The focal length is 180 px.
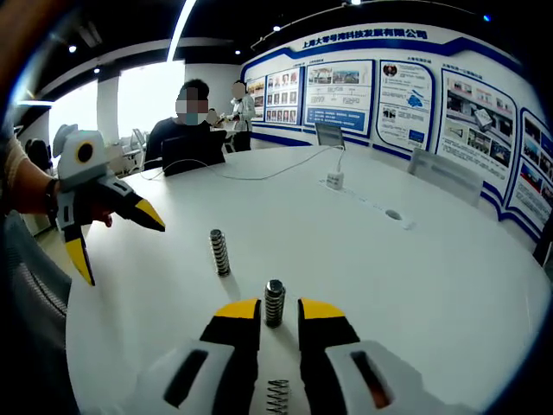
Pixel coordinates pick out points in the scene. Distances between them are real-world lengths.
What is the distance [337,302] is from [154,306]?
7.61 inches

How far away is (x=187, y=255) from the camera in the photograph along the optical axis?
21.4 centimetres

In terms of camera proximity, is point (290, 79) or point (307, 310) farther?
point (290, 79)

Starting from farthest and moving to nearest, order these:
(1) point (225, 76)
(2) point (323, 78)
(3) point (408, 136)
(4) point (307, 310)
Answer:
1. (1) point (225, 76)
2. (2) point (323, 78)
3. (3) point (408, 136)
4. (4) point (307, 310)

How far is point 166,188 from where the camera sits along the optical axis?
0.41 m

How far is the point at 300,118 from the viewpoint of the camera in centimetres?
268.2

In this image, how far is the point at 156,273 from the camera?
0.586 ft

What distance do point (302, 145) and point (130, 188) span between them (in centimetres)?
295.0

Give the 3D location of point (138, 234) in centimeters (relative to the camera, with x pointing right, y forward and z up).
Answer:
(-23.6, 23.7, -3.4)

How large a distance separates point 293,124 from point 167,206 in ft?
9.78

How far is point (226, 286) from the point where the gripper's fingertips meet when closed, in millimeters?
83

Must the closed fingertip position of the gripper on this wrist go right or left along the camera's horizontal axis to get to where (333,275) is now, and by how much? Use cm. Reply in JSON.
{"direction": "right", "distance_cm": 5.9}

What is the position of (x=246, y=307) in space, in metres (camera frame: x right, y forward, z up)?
(-0.019, 0.092, -0.052)

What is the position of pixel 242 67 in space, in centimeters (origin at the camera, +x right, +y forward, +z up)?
(-96.6, 349.7, 374.7)

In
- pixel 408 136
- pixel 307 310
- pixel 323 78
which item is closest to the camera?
pixel 307 310

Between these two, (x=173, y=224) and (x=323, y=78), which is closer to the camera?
(x=173, y=224)

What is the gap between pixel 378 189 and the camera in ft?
1.54

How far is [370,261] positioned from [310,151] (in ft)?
2.48

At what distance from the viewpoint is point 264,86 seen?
10.094 feet

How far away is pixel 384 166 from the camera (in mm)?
773

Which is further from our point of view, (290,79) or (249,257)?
(290,79)

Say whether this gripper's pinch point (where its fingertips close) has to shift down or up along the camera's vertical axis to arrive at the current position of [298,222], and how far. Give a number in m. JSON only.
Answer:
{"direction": "up", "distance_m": 0.048}

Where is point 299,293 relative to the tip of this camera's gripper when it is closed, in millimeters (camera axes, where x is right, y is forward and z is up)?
(16, 53, -21)

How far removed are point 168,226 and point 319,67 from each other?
2878 millimetres

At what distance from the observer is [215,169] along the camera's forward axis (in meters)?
0.55

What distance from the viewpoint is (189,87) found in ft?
2.57

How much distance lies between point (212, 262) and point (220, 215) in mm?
114
